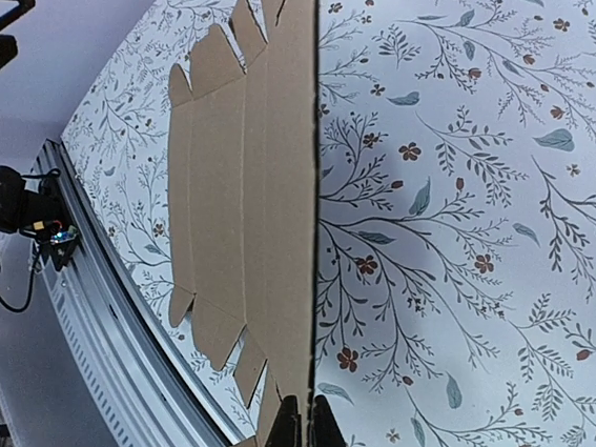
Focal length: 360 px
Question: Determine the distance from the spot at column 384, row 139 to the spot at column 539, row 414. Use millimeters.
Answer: 246

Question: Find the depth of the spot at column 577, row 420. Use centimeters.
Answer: 17.1

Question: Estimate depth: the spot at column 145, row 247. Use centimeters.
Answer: 38.0

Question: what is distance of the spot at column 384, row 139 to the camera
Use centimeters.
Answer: 28.5

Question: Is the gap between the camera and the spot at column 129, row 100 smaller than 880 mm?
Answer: yes

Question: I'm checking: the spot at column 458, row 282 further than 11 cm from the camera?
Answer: yes

